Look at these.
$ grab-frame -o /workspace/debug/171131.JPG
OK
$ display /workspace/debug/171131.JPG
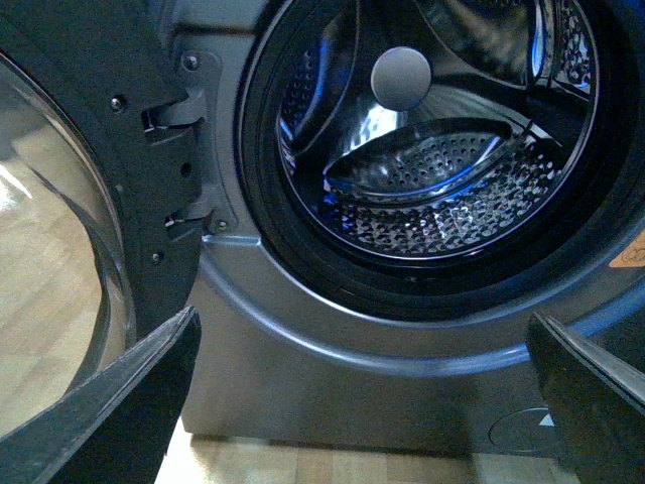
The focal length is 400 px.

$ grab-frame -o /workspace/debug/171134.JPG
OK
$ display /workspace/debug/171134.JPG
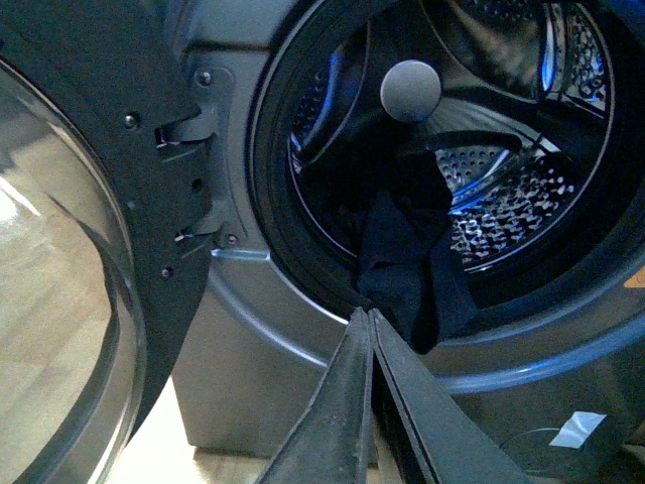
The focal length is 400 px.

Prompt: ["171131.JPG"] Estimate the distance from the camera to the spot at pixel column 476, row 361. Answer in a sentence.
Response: It's about 49.7 centimetres away.

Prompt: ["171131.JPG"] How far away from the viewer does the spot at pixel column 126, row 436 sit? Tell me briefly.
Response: About 7.0 centimetres from the camera.

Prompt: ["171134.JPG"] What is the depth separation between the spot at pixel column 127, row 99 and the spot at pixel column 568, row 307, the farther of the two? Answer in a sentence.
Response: The gap is 18.6 centimetres.

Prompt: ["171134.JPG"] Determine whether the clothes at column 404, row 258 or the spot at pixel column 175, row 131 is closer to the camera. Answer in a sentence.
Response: The spot at pixel column 175, row 131 is nearer.

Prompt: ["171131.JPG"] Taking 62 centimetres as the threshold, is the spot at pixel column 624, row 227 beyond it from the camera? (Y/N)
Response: N

